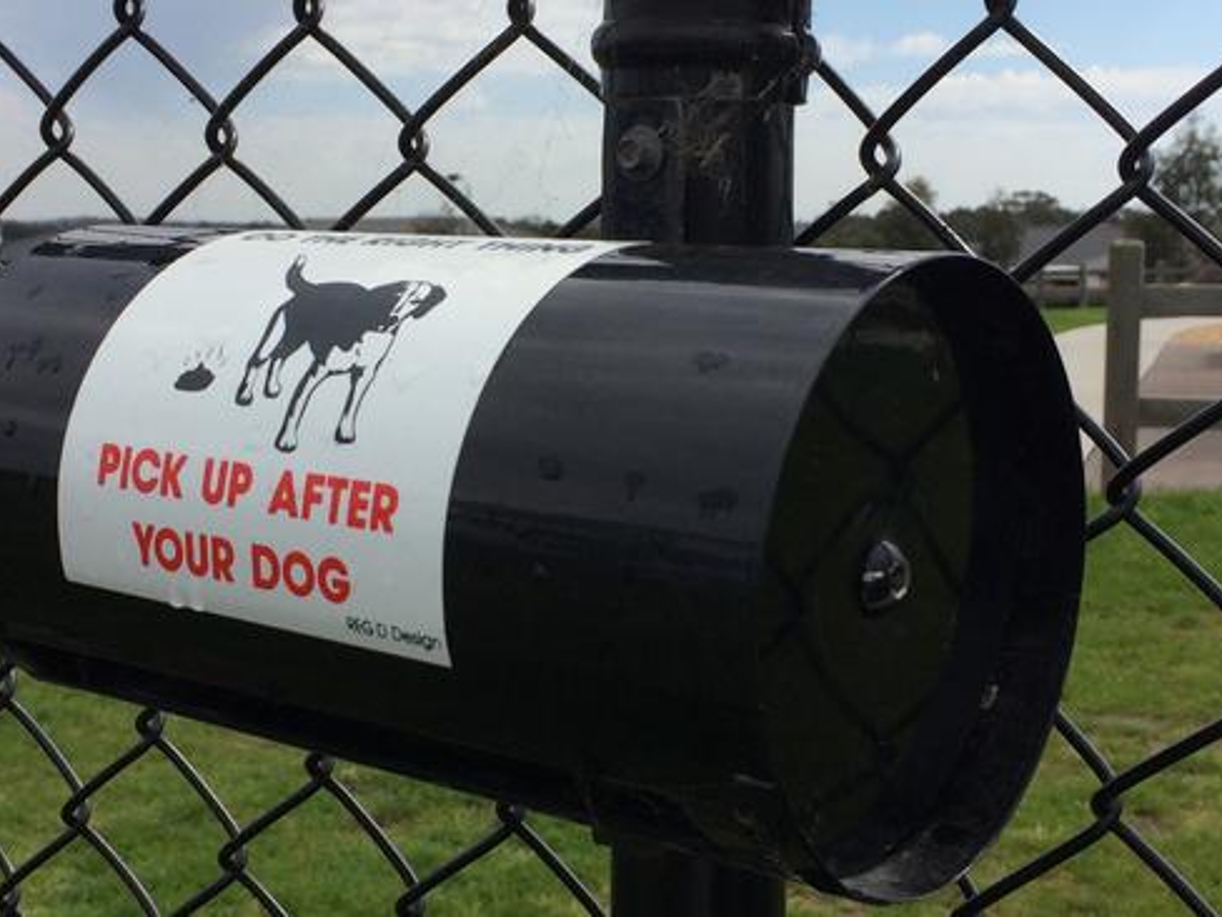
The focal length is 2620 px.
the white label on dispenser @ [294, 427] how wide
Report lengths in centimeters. I'd estimate 12.3 cm.
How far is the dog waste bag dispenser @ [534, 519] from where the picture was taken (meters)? The camera is 0.649 m from the dog waste bag dispenser @ [534, 519].
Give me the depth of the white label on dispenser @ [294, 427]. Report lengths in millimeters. The camera is 665 mm from the white label on dispenser @ [294, 427].
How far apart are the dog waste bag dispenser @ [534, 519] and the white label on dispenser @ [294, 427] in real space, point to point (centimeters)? About 6.7 cm apart.
